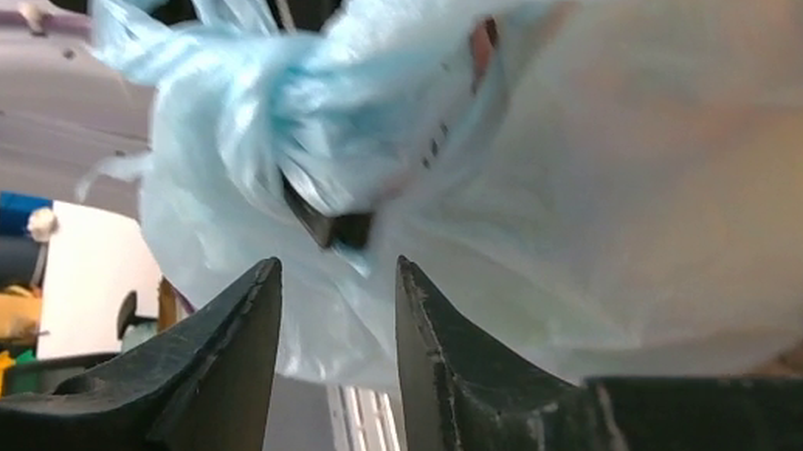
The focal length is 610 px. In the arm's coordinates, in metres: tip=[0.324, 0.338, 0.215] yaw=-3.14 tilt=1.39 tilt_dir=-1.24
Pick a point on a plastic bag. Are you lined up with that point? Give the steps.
Plastic bag: pixel (650, 196)
Going straight down, the gripper lands at: (762, 322)
Error right in the image: about 0.003 m
Error up in the image: about 0.040 m
Image right, in the arm's axes = (cos(yaw), sin(yaw)) = (cos(-3.14), sin(-3.14)) = (-1.000, -0.002)
Image up, in the arm's axes = (-sin(yaw), cos(yaw)) = (0.002, -1.000)
Move = error right * image right + error up * image up = 0.003 * (-1.000, -0.002) + 0.040 * (0.002, -1.000) = (-0.003, -0.040) m
Target = tip + move = (0.324, 0.338) + (-0.003, -0.040) = (0.321, 0.298) m
Length of the move = sqrt((-0.003)^2 + (-0.040)^2) = 0.040 m
Lined up (within 0.02 m)? 0.040 >= 0.02, so no
